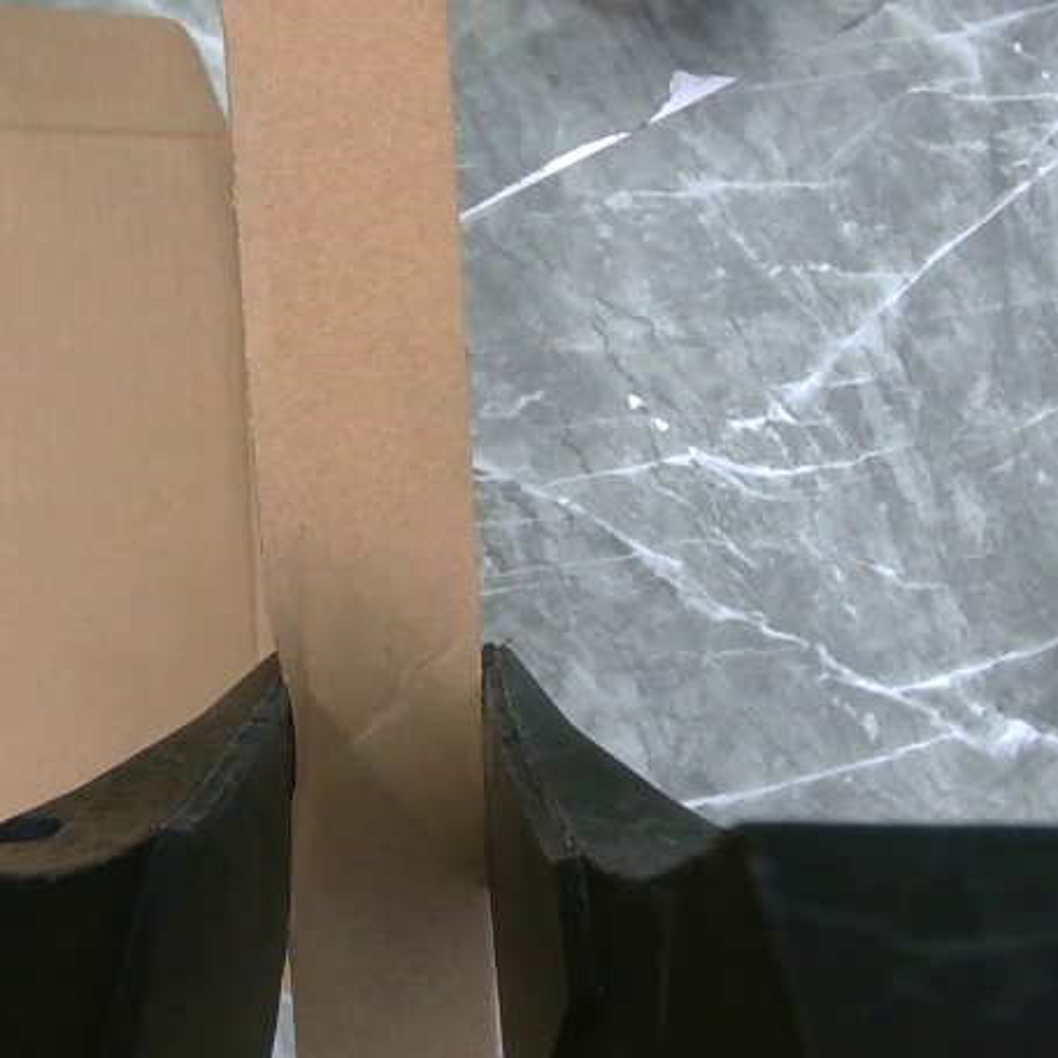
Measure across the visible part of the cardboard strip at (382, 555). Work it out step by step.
True size ≈ 2.8 cm
Edges: (266, 562), (473, 551)
Apparent size = sqrt((473 - 266)^2 + (562 - 551)^2) = 207 px
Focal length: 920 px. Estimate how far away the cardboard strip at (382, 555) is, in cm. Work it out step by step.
Distance = focal length * true size / apparent size = 920 * 2.8 / 207 = 12.4 cm
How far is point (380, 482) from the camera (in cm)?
12.2
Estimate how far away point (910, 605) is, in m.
0.292
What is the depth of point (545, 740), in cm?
10.0
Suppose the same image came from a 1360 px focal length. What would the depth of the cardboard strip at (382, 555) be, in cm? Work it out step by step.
Distance = focal length * true size / apparent size = 1360 * 2.8 / 207 = 18.4 cm
